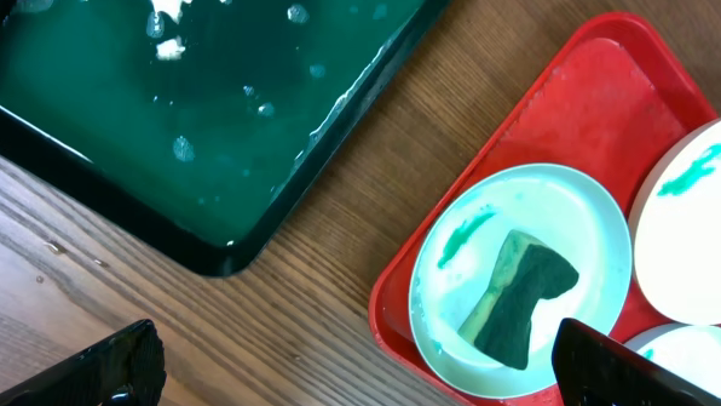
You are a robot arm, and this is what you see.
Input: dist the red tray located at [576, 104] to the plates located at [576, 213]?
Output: roughly 3.3 in
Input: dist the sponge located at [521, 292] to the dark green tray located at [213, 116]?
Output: roughly 9.5 in
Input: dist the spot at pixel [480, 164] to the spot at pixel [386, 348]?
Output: roughly 5.9 in
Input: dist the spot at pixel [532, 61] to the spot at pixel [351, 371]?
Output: roughly 10.4 in
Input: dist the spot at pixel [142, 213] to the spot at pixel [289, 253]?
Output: roughly 3.7 in
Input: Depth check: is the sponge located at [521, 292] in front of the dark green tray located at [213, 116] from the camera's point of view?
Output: no
